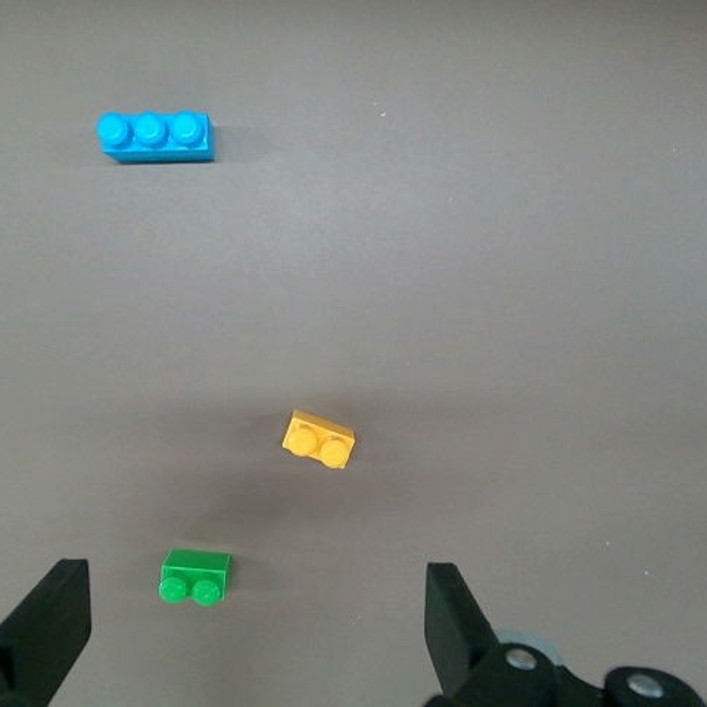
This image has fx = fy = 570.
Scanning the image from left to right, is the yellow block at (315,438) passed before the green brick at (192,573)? no
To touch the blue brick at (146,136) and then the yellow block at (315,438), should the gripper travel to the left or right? right
